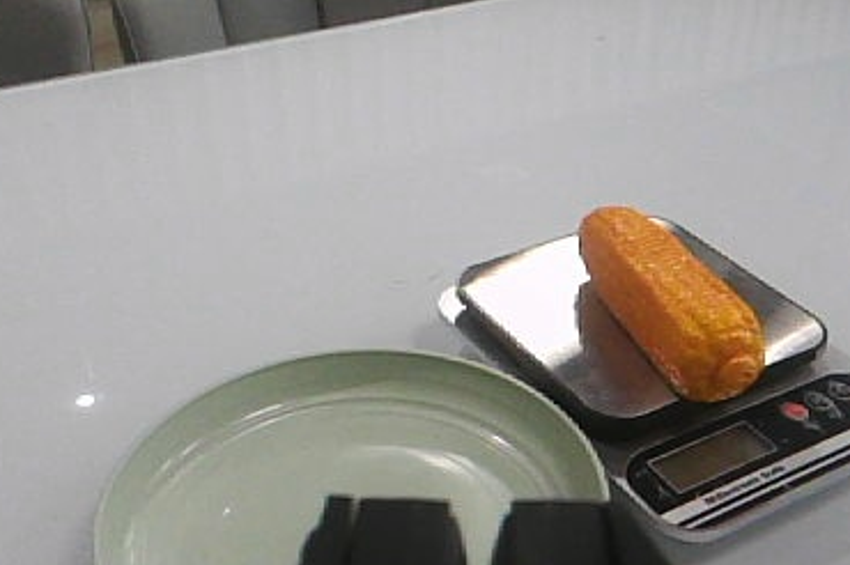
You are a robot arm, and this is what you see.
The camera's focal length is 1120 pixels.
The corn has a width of 45 mm.
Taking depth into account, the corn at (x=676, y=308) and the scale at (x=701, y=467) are 67 mm apart.
